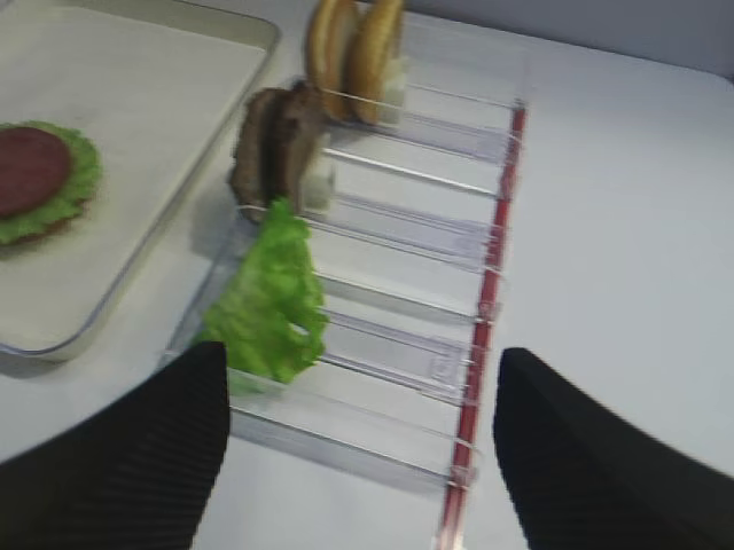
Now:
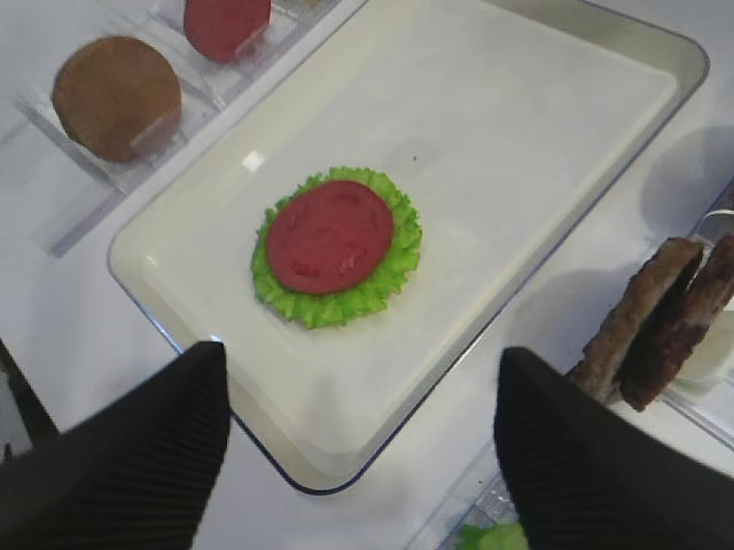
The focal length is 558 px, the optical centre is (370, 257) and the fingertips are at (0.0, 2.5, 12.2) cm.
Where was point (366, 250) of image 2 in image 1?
[47, 173]
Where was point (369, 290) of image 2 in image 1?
[61, 203]
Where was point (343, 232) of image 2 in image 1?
[20, 164]
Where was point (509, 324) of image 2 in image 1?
[194, 213]
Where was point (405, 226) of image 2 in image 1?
[81, 150]
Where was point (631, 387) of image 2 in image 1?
[273, 184]
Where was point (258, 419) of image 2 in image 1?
out of view
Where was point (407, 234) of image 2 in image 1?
[84, 155]
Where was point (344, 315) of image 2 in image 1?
[41, 226]
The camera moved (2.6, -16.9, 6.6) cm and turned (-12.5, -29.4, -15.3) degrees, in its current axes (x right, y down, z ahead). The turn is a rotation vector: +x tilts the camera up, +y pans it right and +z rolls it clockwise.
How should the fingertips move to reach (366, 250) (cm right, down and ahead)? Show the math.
Match in image 1: (47, 173)
Lens distortion: small
Corrected for the turn = (47, 173) rotated by (12.5, 29.4, 15.3) degrees = (398, 19)
Shift in y = 19 - 250 = -231 px
Pixels from centre = 19 - 257 = -238 px
Depth = (focal length · move down - pixels from centre · move ahead) / shift = (558 · (-16.9) - (-238) · 6.6) / (-231) = (-9430.2 - (-1570.8)) / (-231) = -7859.4 / (-231) = 34.0 cm
Right of the camera = (x - centre x) · depth / focal length = (366 - 370) · 34.0 / 558 = -0.2 cm
Down from the camera = (y - centre y) · depth / focal length = (250 - 257) · 34.0 / 558 = -0.4 cm
Offset = (right, down, depth) - fingertips = (-0.2, -0.4, 34.0) - (0.0, 2.5, 12.2) = (-0.2, -2.9, 21.8) cm
Would closing now pinch that exact spot? no
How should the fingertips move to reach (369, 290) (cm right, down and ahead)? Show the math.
Match in image 1: (61, 203)
Lens distortion: small
Corrected for the turn = (61, 203) rotated by (12.5, 29.4, 15.3) degrees = (403, 50)
Shift in y = 50 - 290 = -240 px
Pixels from centre = 50 - 257 = -207 px
Depth = (focal length · move down - pixels from centre · move ahead) / shift = (558 · (-16.9) - (-207) · 6.6) / (-240) = (-9430.2 - (-1366.2)) / (-240) = -8064 / (-240) = 33.6 cm
Right of the camera = (x - centre x) · depth / focal length = (369 - 370) · 33.6 / 558 = -0.1 cm
Down from the camera = (y - centre y) · depth / focal length = (290 - 257) · 33.6 / 558 = 2.0 cm
Offset = (right, down, depth) - fingertips = (-0.1, 2.0, 33.6) - (0.0, 2.5, 12.2) = (-0.1, -0.5, 21.4) cm
Would closing now pinch that exact spot? no
